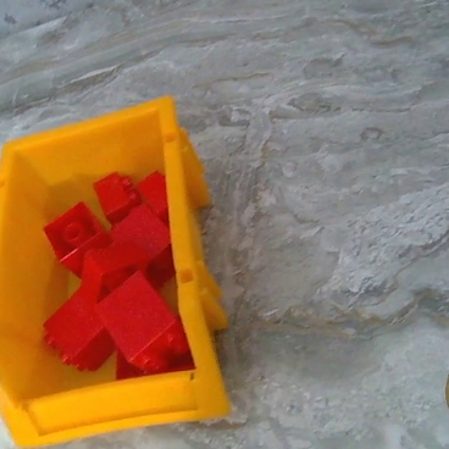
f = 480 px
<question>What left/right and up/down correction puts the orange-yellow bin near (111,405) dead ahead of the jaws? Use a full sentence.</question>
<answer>Move the gripper 51 millimeters to the left and 131 millimeters down.</answer>
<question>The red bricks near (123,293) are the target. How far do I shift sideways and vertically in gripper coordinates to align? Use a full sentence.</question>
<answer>Move the gripper 46 millimeters to the left and 85 millimeters down.</answer>
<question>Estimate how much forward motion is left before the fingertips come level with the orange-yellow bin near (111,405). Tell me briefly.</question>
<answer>Roughly 107 millimeters.</answer>
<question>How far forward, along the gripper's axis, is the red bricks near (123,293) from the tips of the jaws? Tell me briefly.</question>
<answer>About 141 millimeters, forward only.</answer>
